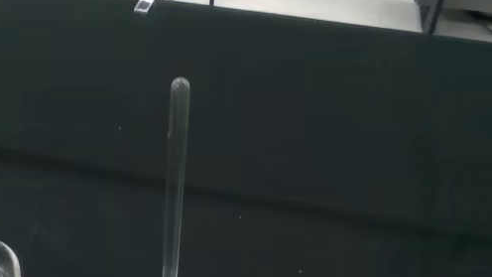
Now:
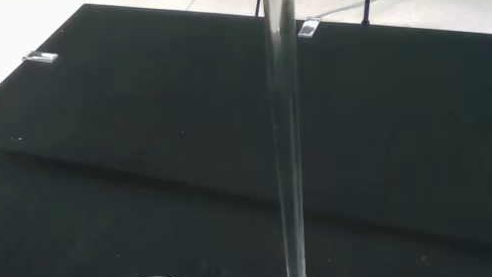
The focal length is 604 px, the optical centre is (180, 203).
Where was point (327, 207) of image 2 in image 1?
[156, 173]
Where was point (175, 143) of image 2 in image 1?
[6, 111]
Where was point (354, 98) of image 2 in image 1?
[184, 72]
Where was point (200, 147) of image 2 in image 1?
[33, 115]
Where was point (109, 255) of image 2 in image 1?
out of view
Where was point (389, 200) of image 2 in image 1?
[212, 165]
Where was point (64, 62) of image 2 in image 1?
out of view
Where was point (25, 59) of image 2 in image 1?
out of view
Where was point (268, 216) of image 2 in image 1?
[99, 183]
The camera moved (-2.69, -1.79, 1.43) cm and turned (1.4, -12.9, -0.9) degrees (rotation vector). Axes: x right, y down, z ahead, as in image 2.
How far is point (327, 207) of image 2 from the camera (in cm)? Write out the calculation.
In image 1: (156, 173)
Lens distortion: small
Without the rotation = (156, 173) rotated by (-1.4, 12.9, 0.9) degrees = (294, 188)
Parallax in x = 294 - 327 = -33 px
Pixels from centre = 294 - 180 = 114 px
Depth = (focal length · move right - pixels from centre · move ahead) / parallax = (604 · (-2.69) - 114 · 1.43) / (-33) = (-1624.76 - 163.02) / (-33) = -1787.78 / (-33) = 54.2 cm
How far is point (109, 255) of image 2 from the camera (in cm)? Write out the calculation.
In image 1: out of view, so can't triangulate
Estimated depth ≈ 53.8 cm
